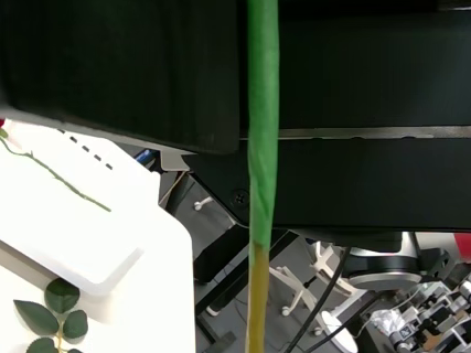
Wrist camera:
Operator: Give an estimate of the overall length of the dark leaf at (x=39, y=319).
Robot: 4.9 cm
Operator: Does the dark leaf at (x=39, y=319) have a width larger than 6 cm? Return a boolean.
Robot: False
Operator: Give an estimate of the distance between the dark leaf at (x=39, y=319) and the stem at (x=39, y=164).
Robot: 31.4 cm
Operator: Which object has the greater depth, the dark leaf at (x=39, y=319) or the stem at (x=39, y=164)?
Robot: The stem
